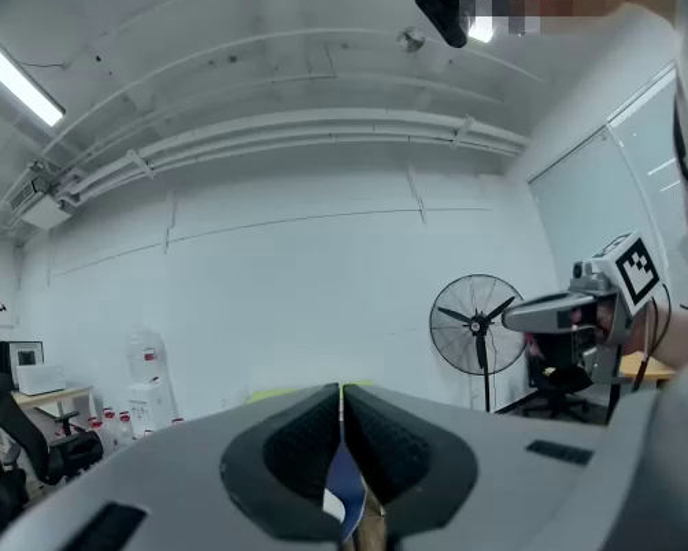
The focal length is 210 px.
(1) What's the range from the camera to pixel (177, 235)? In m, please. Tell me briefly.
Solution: 1.76m, roughly.
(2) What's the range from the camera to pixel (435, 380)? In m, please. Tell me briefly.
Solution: 1.63m, roughly.
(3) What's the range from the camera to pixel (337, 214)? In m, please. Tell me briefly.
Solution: 1.87m, roughly.
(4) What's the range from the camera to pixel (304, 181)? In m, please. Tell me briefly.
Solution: 1.92m, roughly.
